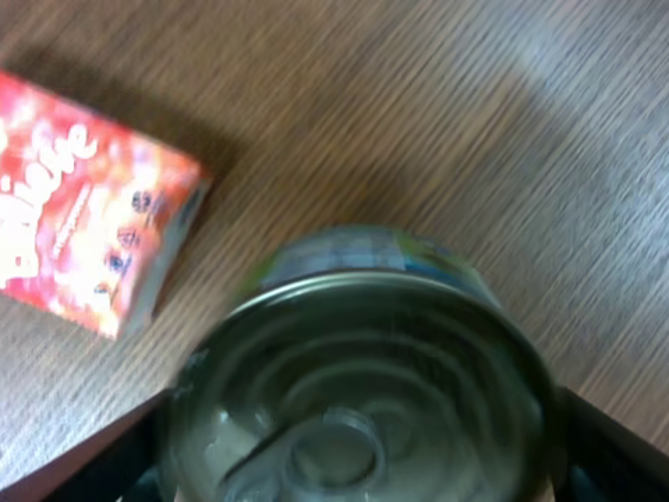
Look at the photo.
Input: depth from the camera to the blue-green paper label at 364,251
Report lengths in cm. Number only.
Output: 8.0
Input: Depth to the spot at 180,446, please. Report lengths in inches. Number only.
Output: 3.2
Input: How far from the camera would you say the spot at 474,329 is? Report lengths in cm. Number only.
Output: 7.1
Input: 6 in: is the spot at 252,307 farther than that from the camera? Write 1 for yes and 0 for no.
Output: 0
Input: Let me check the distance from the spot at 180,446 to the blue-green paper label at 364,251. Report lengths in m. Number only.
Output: 0.047
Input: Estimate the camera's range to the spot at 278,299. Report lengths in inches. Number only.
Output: 2.8
